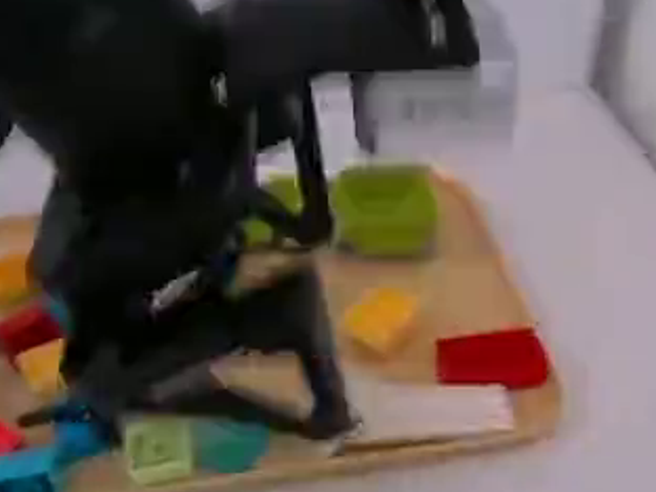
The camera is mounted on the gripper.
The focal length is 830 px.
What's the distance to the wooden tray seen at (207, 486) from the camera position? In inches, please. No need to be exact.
About 17in.
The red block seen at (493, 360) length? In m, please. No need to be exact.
About 0.07m.
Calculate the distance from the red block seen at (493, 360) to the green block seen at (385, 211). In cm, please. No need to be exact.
About 16cm.
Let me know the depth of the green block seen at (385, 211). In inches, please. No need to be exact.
About 24in.
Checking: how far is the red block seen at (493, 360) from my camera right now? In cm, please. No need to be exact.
About 50cm.
